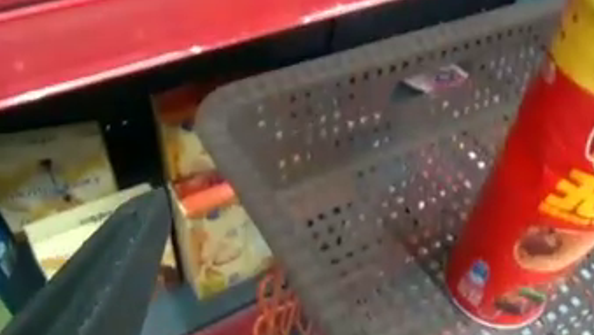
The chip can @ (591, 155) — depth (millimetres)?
222 mm from the camera.
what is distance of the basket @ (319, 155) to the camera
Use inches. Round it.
Roughly 15 in.
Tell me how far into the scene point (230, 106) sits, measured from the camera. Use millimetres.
Depth: 333 mm.
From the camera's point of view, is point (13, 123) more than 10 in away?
yes
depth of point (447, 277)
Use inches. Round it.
Roughly 13 in.
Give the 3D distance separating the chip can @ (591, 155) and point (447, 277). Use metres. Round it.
Roughly 0.14 m in a straight line.
